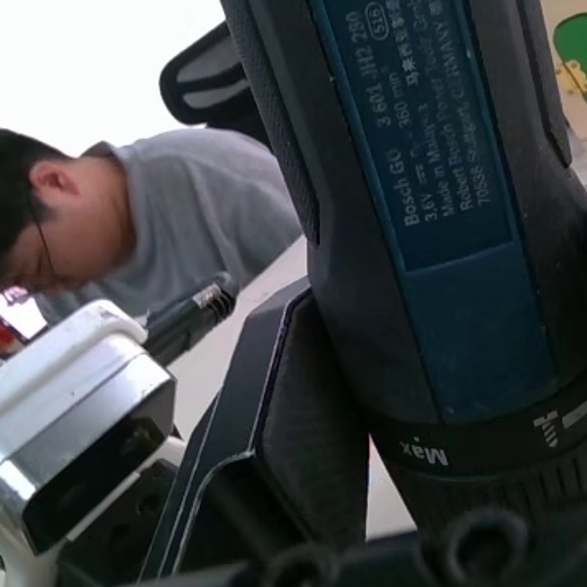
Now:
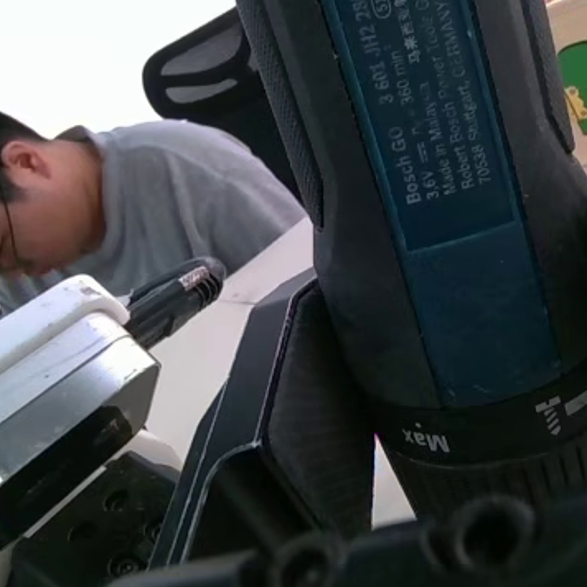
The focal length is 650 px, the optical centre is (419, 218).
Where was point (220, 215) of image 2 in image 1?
[244, 216]
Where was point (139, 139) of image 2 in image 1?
[160, 149]
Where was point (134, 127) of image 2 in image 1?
[154, 138]
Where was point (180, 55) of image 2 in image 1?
[194, 60]
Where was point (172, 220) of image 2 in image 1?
[198, 225]
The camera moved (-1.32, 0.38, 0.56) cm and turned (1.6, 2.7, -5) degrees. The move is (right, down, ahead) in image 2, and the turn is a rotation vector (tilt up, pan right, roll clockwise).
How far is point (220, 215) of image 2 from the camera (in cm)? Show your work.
Match in image 1: (244, 216)
Lens distortion: small
Corrected for the turn = (244, 216) rotated by (-1.6, -2.7, 5) degrees = (211, 217)
Parallax in x = 211 - 220 = -9 px, too small to triangulate
Depth by eye: about 85.7 cm
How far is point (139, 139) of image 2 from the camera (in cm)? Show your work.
Match in image 1: (160, 149)
Lens distortion: small
Corrected for the turn = (160, 149) rotated by (-1.6, -2.7, 5) degrees = (131, 142)
Parallax in x = 131 - 139 = -8 px, too small to triangulate
Depth by eye: about 83.9 cm
